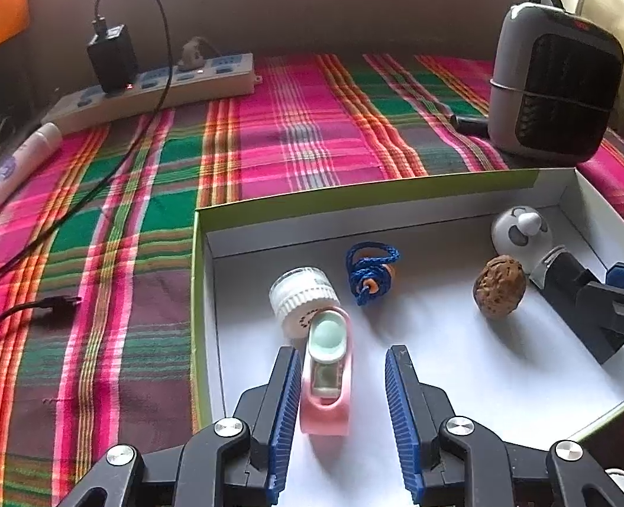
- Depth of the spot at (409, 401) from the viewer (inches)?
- approximately 3 in
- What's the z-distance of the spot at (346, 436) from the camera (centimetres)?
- approximately 13 cm
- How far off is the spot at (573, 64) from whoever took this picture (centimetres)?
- approximately 19 cm
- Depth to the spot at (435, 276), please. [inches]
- approximately 7 in
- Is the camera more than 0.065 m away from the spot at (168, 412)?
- yes
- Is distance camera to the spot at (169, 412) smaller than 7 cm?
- no
